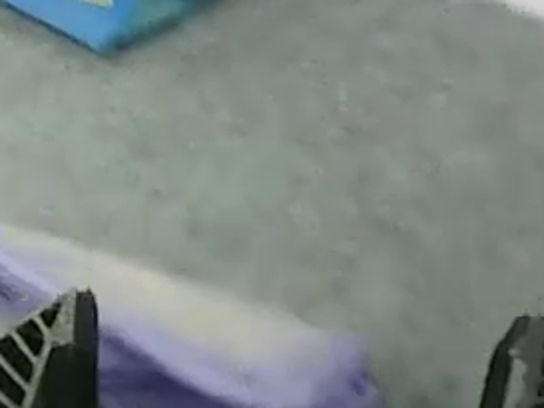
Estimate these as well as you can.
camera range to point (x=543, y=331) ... 4.6 inches
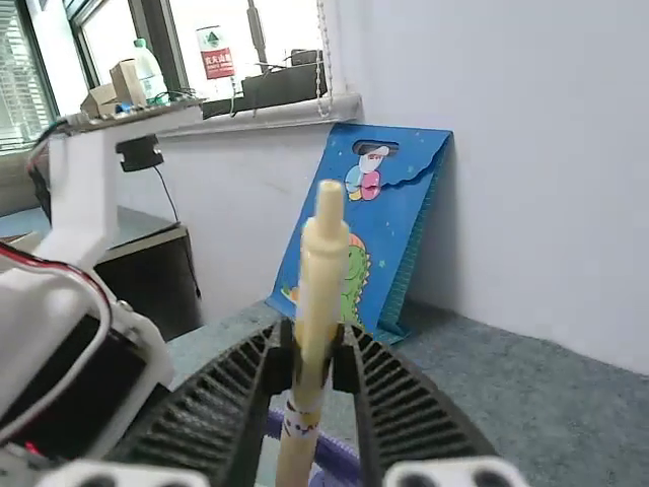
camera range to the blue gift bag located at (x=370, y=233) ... 20.5 inches
